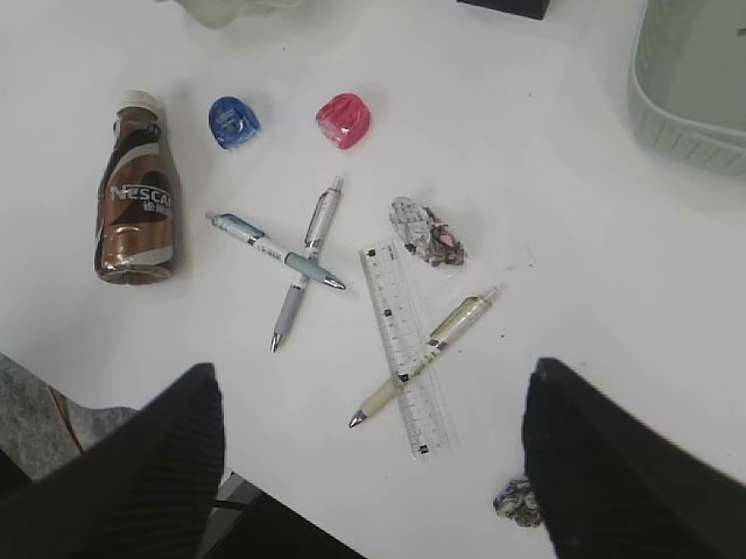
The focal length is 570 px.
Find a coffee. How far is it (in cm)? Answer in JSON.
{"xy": [135, 202], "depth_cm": 46.0}
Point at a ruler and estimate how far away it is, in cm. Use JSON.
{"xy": [402, 345], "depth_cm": 42.8}
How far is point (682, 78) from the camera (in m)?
0.405
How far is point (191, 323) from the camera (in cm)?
48.7
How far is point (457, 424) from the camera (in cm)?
41.4
